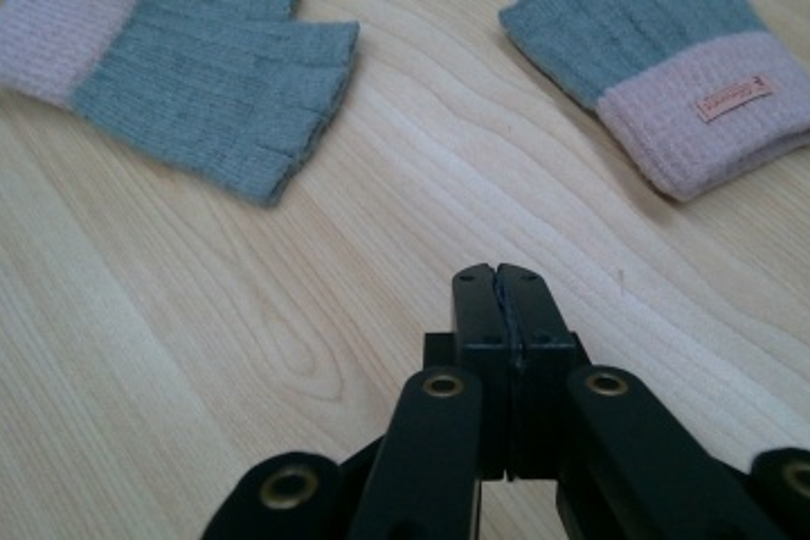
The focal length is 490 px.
[request] the pink cuff near (725, 106) how wide
Give it in inches. Leave out the unit.
[reply] 2.1
[request] Longest side of the pink cuff near (725, 106) — how long? Give it in inches. Leave out the unit.
[reply] 3.0
[request] Work out how far the glove near (698, 91) is from the camera's viewpoint. Give it in inches. Leave out the unit.
[reply] 7.2
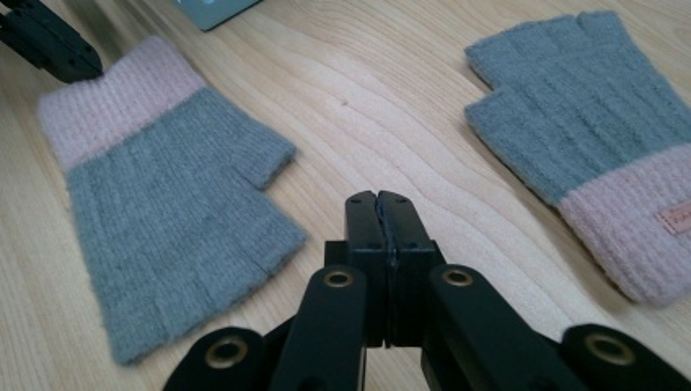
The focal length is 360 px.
[request] the glove near (168, 158) how wide
Give it in inches. Leave out the unit.
[reply] 4.5
[request] Work out how far the glove near (168, 158) is from the camera's viewpoint. Give it in inches. Leave out the unit.
[reply] 7.0
